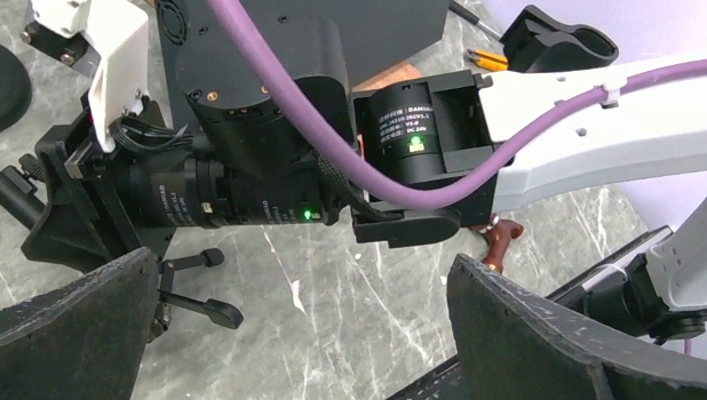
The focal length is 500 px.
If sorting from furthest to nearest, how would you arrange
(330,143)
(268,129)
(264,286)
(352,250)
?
(352,250), (264,286), (268,129), (330,143)

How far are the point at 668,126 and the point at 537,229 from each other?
0.452 m

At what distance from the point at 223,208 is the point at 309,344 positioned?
231mm

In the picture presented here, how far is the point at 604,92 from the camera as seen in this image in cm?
24.2

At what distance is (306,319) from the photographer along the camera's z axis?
45.8 centimetres

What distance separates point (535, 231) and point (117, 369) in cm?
62.6

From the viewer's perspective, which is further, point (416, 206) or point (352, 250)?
point (352, 250)

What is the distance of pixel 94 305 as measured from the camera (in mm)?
103

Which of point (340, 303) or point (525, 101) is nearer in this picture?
point (525, 101)

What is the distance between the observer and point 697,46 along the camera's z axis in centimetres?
71.7

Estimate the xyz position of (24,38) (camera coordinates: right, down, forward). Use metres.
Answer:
(-0.152, -0.075, 0.217)

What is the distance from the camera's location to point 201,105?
184 mm

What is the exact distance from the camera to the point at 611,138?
9.24 inches

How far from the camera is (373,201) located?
24.8cm

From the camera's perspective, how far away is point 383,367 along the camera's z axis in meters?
0.470

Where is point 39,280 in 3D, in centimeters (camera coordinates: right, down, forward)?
(-24.6, 6.3, 36.9)

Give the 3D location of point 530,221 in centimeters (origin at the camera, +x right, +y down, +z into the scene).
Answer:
(23.4, 2.8, 67.1)

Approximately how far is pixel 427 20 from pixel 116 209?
0.531 metres

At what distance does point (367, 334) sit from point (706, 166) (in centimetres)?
31.4

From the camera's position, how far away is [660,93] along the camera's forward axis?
24.2 centimetres

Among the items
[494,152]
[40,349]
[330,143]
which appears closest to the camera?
[40,349]

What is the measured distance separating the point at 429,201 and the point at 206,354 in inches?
10.81

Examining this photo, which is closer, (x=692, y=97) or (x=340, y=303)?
(x=692, y=97)
